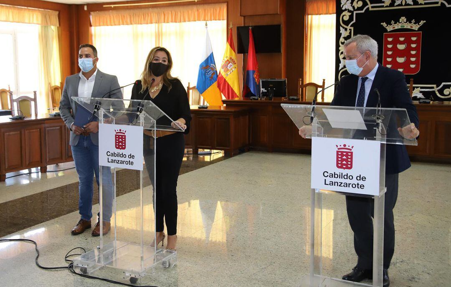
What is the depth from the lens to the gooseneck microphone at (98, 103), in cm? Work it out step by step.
Opposite edges: (88, 119), (132, 82)
Real size parallel to the image plane: about 35.7 cm
Apparent size = sqrt((132 - 88)^2 + (119 - 82)^2) = 57 px
Focal length: about 460 px
Distance = focal length * real size / apparent size = 460 * 35.7 / 57 = 288.1 cm
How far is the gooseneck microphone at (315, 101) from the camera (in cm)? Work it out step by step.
Opposite edges: (339, 80), (310, 122)
Real size parallel to the image plane: about 26.4 cm
Apparent size = sqrt((339 - 310)^2 + (122 - 80)^2) = 51 px
Distance = focal length * real size / apparent size = 460 * 26.4 / 51 = 238.1 cm
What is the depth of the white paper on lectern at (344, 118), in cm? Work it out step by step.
Opposite edges: (322, 109), (366, 129)
Real size parallel to the image plane: about 24.4 cm
Apparent size = sqrt((366 - 322)^2 + (129 - 109)^2) = 48 px
Distance = focal length * real size / apparent size = 460 * 24.4 / 48 = 233.8 cm
